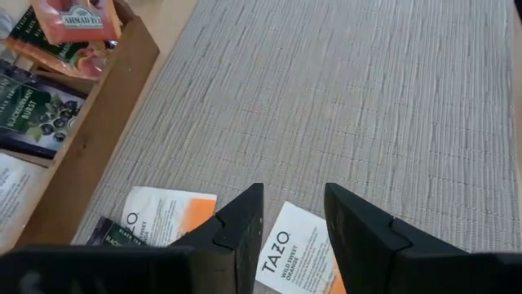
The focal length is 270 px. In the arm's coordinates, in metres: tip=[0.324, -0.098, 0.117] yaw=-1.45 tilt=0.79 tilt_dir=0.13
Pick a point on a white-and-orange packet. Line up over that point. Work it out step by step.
White-and-orange packet: at (294, 257)
Going straight down, the gripper lands at: (277, 236)
Offset right in the image ≈ 0.012 m
Offset up in the image ≈ -0.017 m
Image right, in the arm's axes = (cos(yaw), sin(yaw)) = (cos(-1.45), sin(-1.45)) = (0.121, -0.993)
Image up, in the arm's axes = (-sin(yaw), cos(yaw)) = (0.993, 0.121)
Move = offset right × image right + offset up × image up = 0.012 × (0.121, -0.993) + (-0.017) × (0.993, 0.121) = (-0.015, -0.014) m
Target = tip + move = (0.324, -0.098) + (-0.015, -0.014) = (0.309, -0.112) m
Length of the move = √((-0.015)² + (-0.014)²) = 0.021 m
Lined up before the move (within 0.02 m)? 0.021 ≥ 0.02, so no
